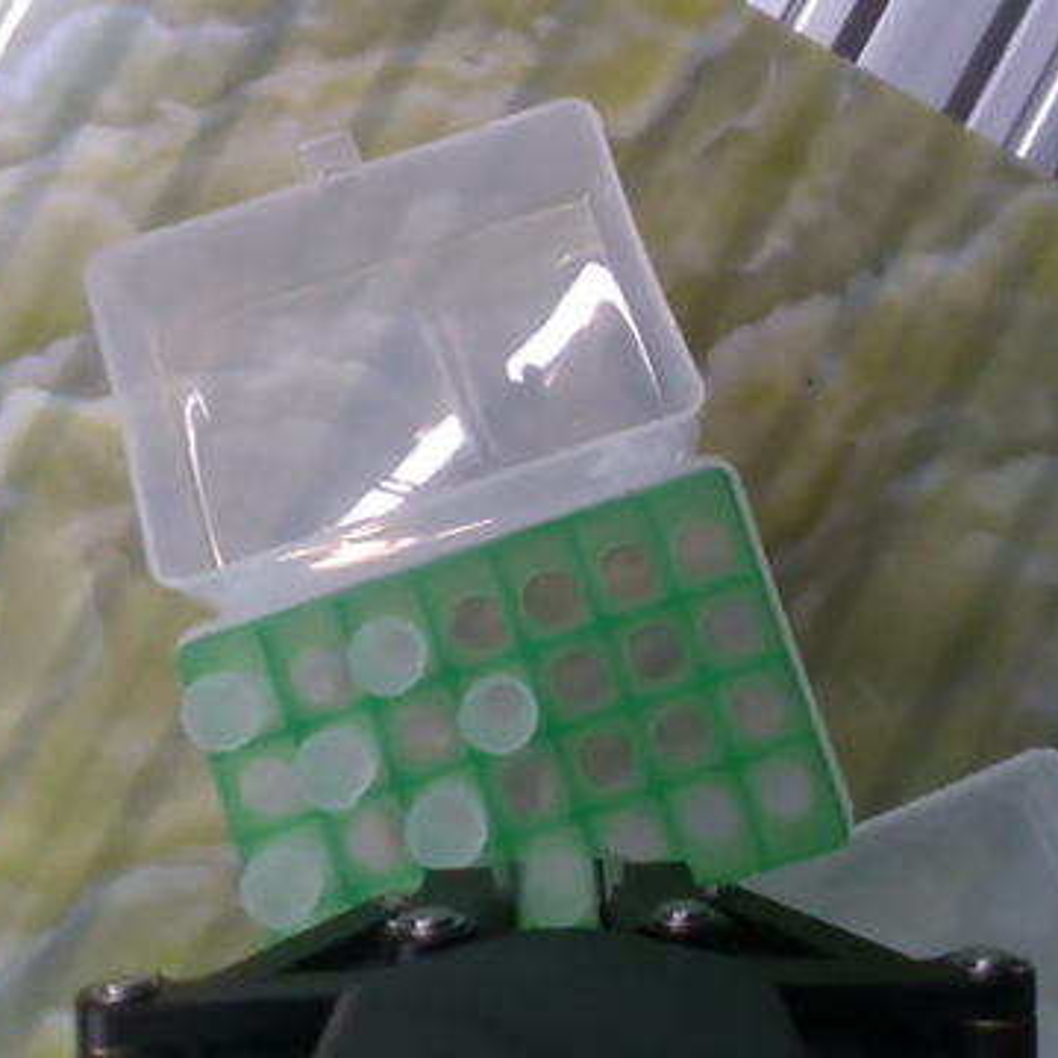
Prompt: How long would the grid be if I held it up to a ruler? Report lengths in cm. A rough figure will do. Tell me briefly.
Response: 12 cm end to end.

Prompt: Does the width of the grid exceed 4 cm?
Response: Yes.

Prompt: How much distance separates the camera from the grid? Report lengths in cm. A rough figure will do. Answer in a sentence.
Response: It's 27 cm away.

